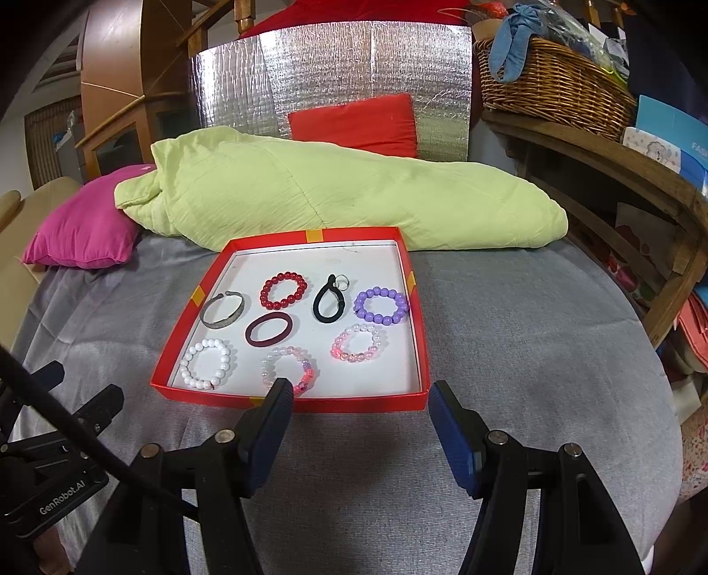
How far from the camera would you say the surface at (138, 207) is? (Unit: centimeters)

37.5 cm

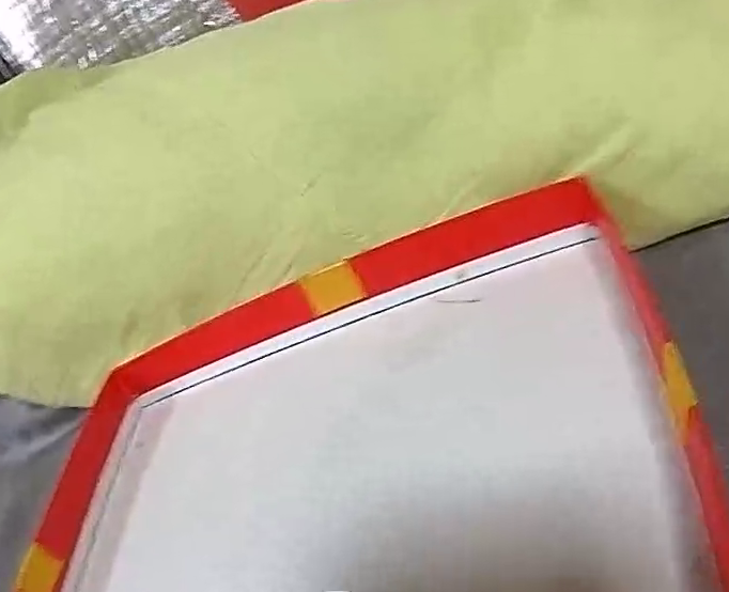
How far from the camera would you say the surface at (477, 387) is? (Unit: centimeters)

23.2 cm

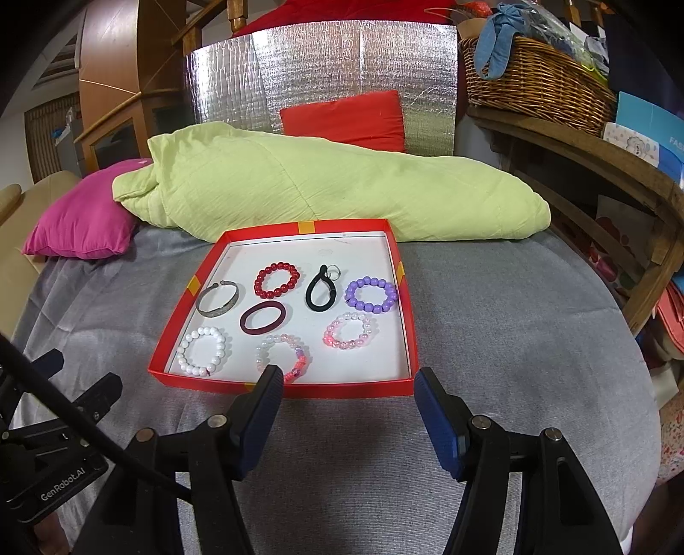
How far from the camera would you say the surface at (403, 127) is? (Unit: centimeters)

72.6 cm

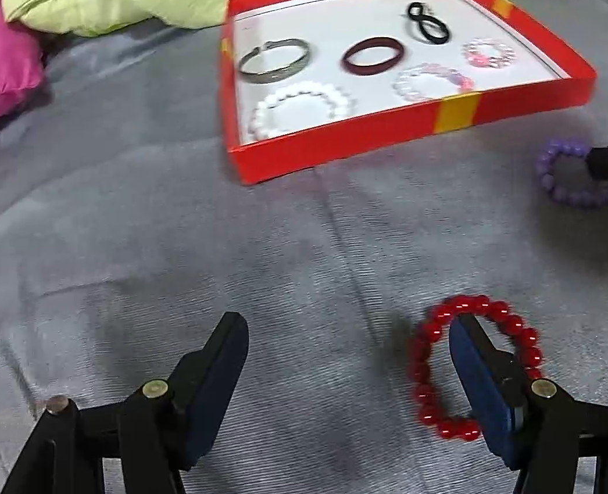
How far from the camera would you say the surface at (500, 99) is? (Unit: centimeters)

18.2 cm

